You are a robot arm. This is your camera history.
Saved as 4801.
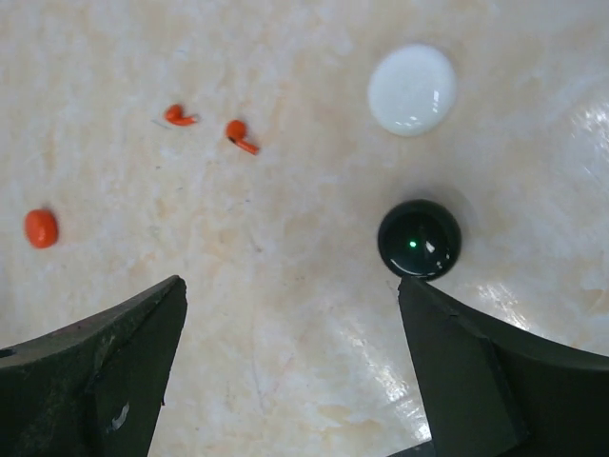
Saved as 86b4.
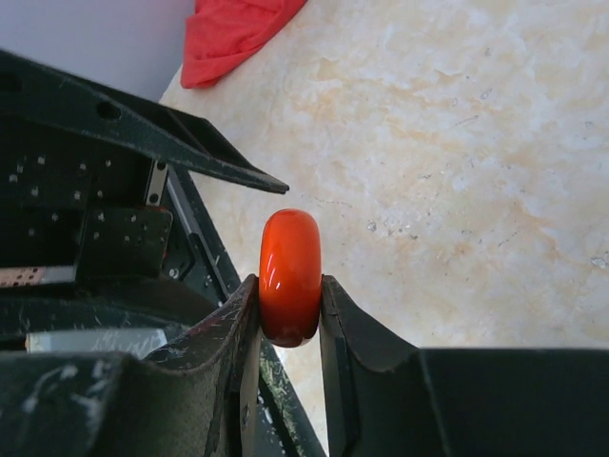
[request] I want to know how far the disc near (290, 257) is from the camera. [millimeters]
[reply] 114 millimeters
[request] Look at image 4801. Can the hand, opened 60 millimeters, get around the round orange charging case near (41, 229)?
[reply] yes
